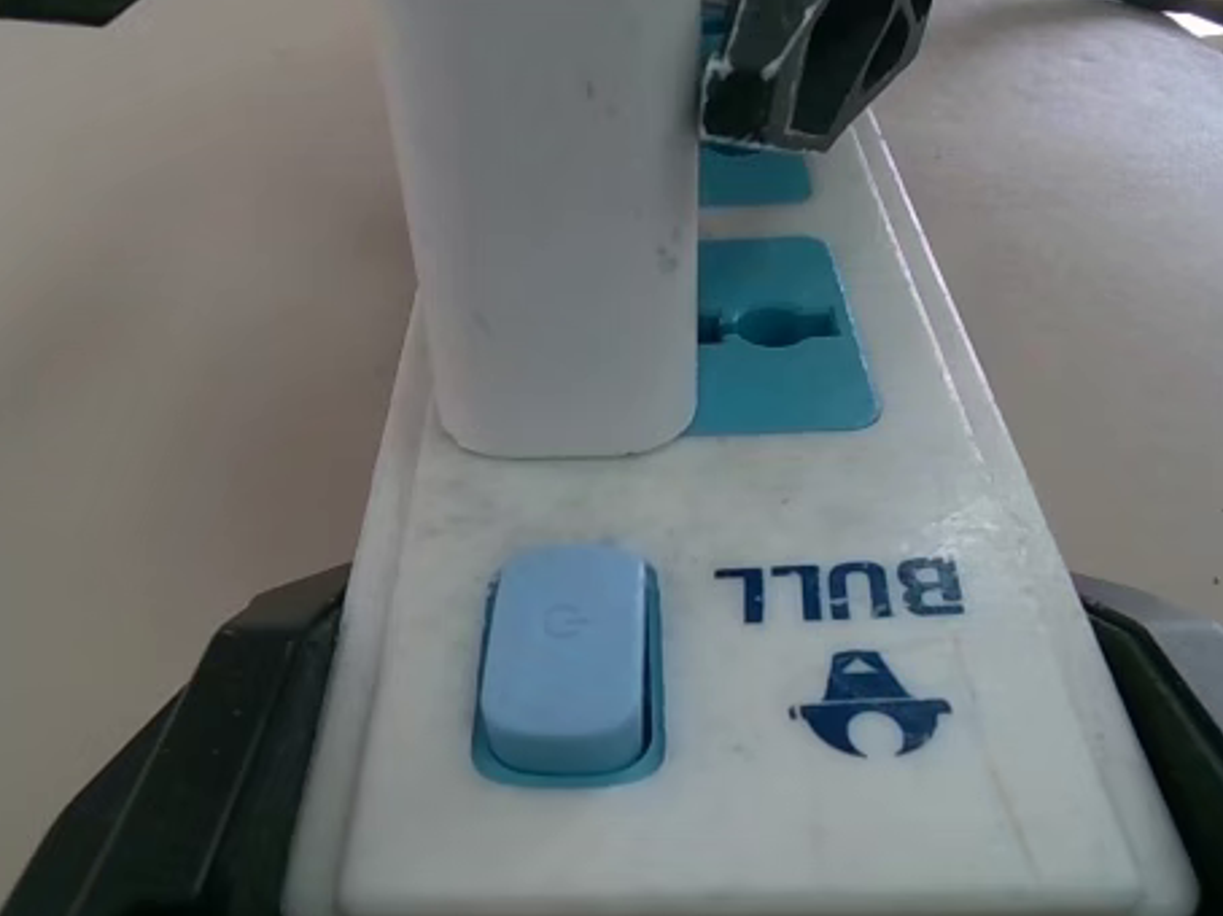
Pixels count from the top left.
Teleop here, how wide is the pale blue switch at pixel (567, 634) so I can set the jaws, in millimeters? 11
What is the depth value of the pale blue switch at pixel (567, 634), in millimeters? 72
